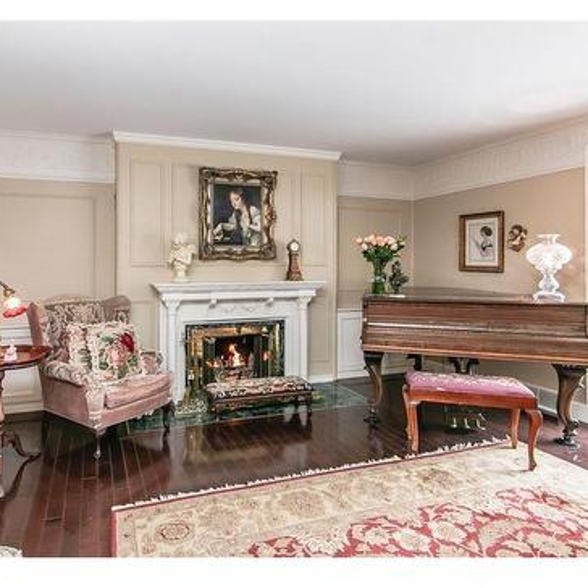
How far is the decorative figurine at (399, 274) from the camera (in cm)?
414.6
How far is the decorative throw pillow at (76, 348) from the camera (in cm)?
335.7
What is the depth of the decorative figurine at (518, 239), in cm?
422.3
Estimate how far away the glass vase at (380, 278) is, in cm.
398.6
